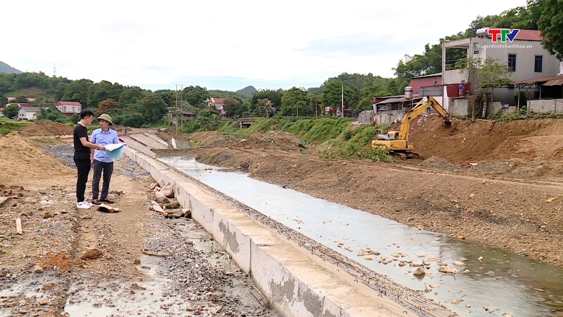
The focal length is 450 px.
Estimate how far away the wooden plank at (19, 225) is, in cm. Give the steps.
Opposite edges: (17, 217), (20, 234)
Real span ≈ 22.8 cm
Apparent span = √((20 − 17)² + (234 − 217)²) = 17 px
Distance = focal length × real span ÷ apparent span = 450 × 22.8 ÷ 17 = 603.5 cm
